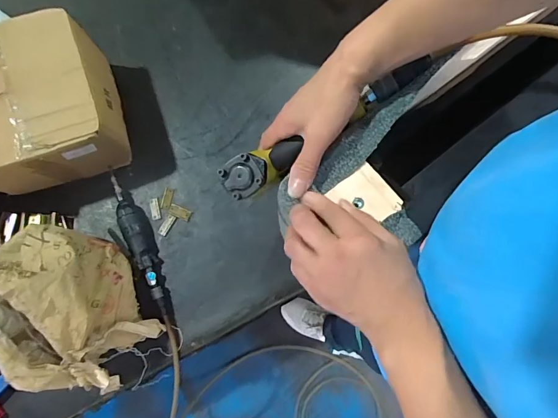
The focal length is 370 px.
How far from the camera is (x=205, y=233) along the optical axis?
0.855 metres

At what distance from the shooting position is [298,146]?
40.8cm

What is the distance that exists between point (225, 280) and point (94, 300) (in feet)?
0.900

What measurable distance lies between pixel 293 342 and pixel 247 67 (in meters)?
0.878

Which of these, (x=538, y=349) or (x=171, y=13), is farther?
(x=171, y=13)

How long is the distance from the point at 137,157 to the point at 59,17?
1.050 ft

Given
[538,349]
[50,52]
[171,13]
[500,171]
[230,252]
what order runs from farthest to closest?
[171,13] → [230,252] → [50,52] → [500,171] → [538,349]

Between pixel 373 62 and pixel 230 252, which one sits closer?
pixel 373 62

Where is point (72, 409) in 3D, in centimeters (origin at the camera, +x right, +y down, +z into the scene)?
(-47.4, 46.0, 85.0)

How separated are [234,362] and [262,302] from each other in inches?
19.92

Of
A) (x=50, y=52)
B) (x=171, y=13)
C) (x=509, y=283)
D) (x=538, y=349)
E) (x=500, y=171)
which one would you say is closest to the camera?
(x=538, y=349)

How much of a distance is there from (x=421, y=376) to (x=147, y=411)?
1.241 metres

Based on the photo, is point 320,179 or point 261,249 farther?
point 261,249

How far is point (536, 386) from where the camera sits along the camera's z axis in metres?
0.231

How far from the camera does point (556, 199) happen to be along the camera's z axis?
0.233 meters

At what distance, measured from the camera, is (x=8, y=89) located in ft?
2.268

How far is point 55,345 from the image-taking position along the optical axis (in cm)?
61.1

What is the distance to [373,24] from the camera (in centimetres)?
31.6

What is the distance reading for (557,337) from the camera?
0.692 feet

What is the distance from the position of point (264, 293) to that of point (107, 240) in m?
0.375

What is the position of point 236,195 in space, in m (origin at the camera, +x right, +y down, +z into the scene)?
(-0.046, -0.015, 0.404)

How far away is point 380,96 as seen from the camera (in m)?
0.392

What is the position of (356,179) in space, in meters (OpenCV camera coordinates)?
(0.080, -0.031, 0.386)
